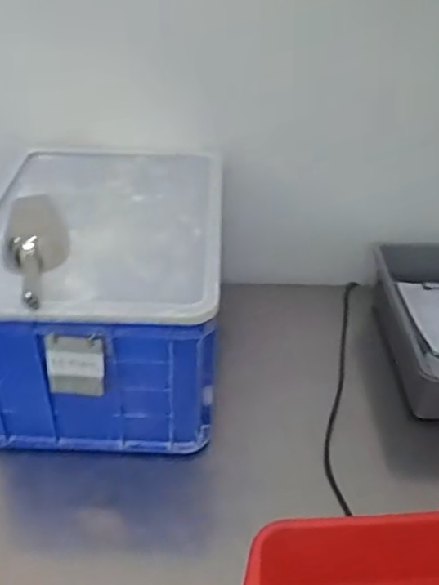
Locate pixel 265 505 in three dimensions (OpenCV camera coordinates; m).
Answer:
(0.062, 0.289, 0.771)

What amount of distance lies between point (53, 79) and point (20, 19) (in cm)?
11.7

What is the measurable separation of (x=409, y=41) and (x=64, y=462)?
96.4 centimetres

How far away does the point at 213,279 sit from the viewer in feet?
2.526

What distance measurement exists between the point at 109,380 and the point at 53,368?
0.073 m

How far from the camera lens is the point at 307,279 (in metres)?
1.346

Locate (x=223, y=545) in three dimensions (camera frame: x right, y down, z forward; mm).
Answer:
(5, 328, 731)

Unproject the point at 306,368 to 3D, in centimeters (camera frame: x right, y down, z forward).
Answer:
(15.7, 13.8, 104.0)

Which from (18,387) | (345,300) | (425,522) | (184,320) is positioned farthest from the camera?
(345,300)

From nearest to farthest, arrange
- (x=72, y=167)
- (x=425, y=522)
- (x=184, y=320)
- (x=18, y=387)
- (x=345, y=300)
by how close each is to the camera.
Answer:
1. (x=425, y=522)
2. (x=184, y=320)
3. (x=18, y=387)
4. (x=72, y=167)
5. (x=345, y=300)

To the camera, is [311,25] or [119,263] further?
[311,25]

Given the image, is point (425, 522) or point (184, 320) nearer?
point (425, 522)

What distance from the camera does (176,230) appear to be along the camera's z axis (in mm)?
890

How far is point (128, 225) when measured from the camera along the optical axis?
90.8cm

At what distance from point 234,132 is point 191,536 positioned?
32.14 inches

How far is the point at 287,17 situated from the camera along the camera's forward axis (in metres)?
1.101

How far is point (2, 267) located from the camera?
0.806m

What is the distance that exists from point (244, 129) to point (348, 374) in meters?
0.556

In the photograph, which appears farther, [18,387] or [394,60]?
[394,60]

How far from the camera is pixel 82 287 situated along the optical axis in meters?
0.765

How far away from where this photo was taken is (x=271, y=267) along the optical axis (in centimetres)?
135.3

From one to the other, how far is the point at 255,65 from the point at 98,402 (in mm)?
729

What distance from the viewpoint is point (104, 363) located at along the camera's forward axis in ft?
2.502
